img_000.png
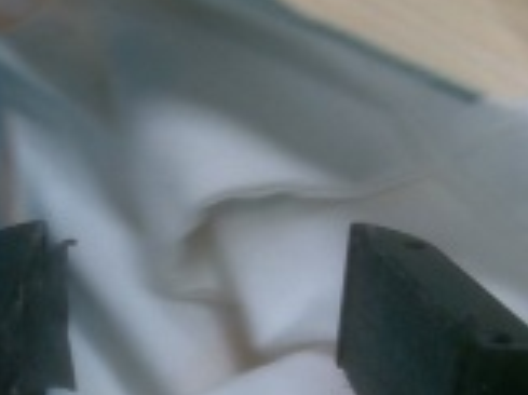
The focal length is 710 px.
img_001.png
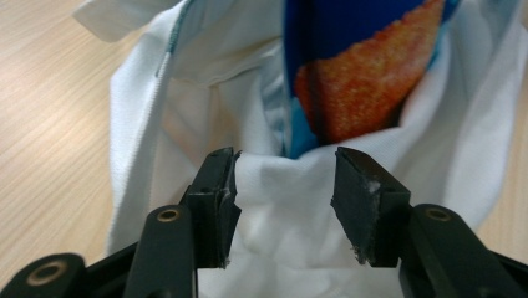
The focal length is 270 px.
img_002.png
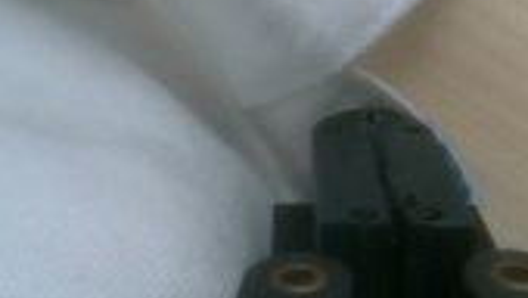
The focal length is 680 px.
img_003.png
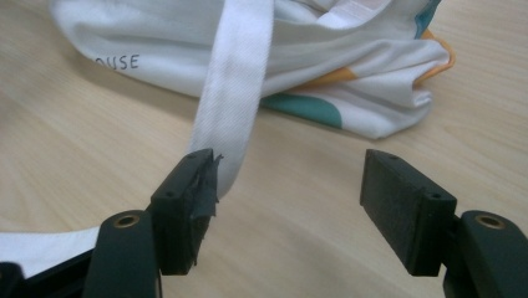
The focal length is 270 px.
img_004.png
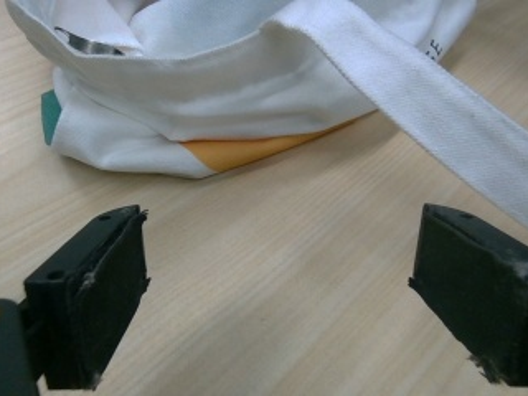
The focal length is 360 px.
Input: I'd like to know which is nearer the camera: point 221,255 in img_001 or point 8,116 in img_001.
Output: point 221,255 in img_001
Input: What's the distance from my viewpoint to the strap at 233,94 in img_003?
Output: about 3.9 inches
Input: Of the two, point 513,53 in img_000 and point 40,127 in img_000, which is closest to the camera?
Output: point 40,127 in img_000
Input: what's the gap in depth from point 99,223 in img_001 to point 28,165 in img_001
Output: about 1.1 inches
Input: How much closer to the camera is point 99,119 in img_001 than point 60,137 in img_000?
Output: 1.5 inches
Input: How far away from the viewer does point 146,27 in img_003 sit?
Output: about 7.1 inches
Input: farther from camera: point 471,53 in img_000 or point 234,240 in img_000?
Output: point 471,53 in img_000
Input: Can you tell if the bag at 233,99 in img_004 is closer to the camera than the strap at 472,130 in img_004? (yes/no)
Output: no
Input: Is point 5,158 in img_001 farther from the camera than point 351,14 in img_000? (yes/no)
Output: no
